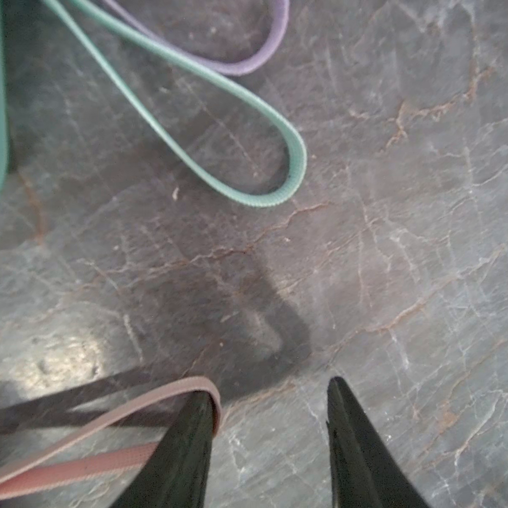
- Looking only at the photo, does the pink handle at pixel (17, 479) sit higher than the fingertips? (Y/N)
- N
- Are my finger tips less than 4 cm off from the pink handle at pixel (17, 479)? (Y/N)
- N
